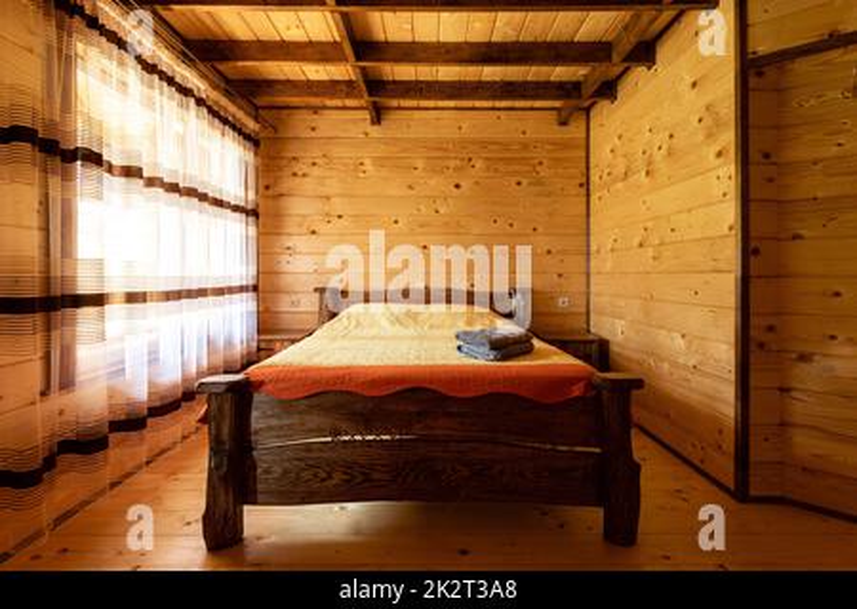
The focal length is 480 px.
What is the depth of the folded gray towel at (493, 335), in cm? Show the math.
Endpoints: (456, 341), (531, 335)
Physical size ≈ 32.4 cm
Size in the image = √((531 - 456)² + (341 - 335)²) = 75 px
Depth = focal length · physical size / size in the image = 480 · 32.4 / 75 = 207.4 cm
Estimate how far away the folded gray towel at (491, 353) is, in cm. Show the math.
Endpoints: (458, 351), (533, 349)
Physical size ≈ 31.8 cm
Size in the image = √((533 - 458)² + (351 - 349)²) = 75 px
Depth = focal length · physical size / size in the image = 480 · 31.8 / 75 = 203.5 cm
